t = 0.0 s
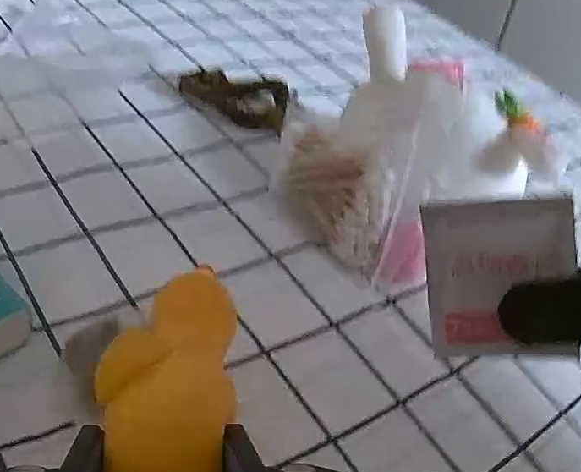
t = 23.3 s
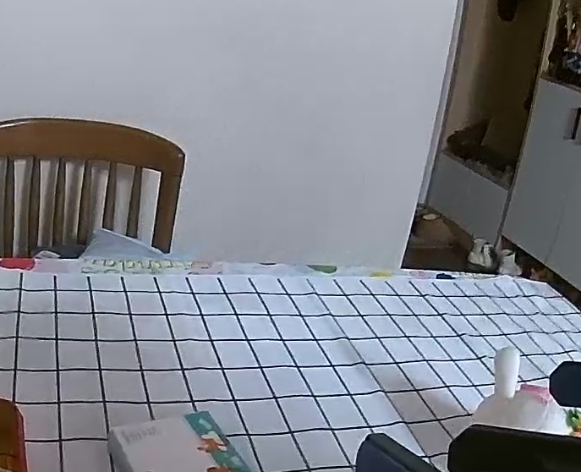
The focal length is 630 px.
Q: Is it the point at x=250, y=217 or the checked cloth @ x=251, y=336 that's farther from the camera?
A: Farther: the point at x=250, y=217
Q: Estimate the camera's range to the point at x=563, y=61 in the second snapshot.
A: Approximately 2.689 meters.
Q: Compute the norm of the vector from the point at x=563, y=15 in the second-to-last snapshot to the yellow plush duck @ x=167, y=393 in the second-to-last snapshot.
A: Somewhere around 2.262 meters.
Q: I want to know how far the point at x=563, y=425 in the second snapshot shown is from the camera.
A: Estimated at 0.464 meters.
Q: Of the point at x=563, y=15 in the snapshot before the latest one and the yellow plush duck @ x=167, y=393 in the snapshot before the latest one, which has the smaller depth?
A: The yellow plush duck @ x=167, y=393 in the snapshot before the latest one, it seems.
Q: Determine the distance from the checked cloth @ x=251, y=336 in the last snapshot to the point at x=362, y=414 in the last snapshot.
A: It comes to 0.153 meters.
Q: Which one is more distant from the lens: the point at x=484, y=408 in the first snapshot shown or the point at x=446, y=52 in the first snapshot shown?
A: I think the point at x=446, y=52 in the first snapshot shown.
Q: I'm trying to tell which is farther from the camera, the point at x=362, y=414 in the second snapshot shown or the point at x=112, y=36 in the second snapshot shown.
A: The point at x=112, y=36 in the second snapshot shown sits farther back.
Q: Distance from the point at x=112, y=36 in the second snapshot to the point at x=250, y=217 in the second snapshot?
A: Approximately 0.556 meters.
